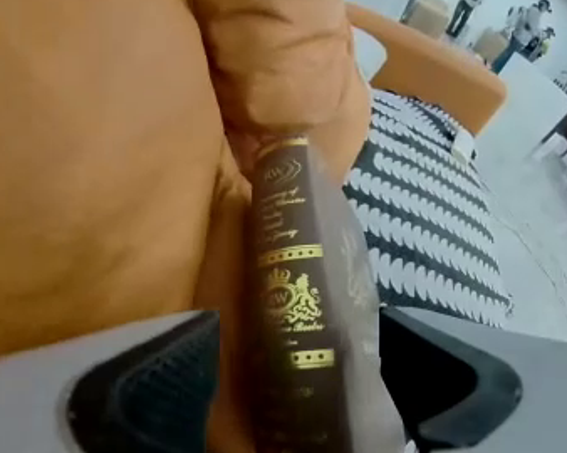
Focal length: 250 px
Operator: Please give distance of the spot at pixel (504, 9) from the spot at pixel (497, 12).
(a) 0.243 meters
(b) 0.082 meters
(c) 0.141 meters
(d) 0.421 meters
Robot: c
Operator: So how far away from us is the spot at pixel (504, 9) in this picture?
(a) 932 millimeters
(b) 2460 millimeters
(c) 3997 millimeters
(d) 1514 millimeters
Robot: b
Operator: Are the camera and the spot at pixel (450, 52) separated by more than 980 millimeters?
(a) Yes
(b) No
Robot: b
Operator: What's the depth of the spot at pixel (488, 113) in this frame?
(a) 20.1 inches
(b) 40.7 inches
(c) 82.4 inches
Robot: a
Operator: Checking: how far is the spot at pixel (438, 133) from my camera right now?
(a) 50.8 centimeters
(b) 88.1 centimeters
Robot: a
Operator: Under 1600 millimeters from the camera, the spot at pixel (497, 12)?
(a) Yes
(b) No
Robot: b
